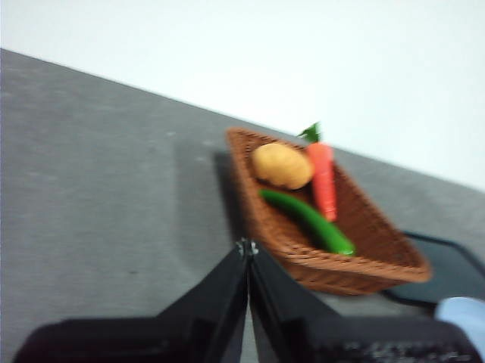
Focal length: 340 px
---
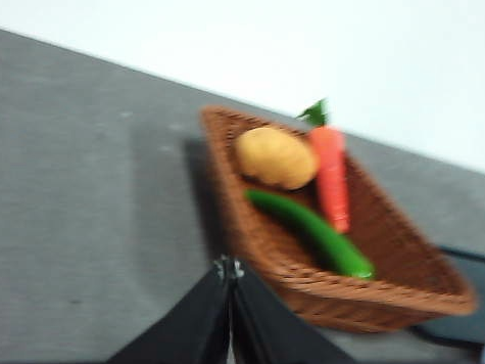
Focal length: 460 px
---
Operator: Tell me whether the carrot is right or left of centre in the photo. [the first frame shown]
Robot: Right
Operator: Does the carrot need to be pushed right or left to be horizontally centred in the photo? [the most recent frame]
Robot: Left
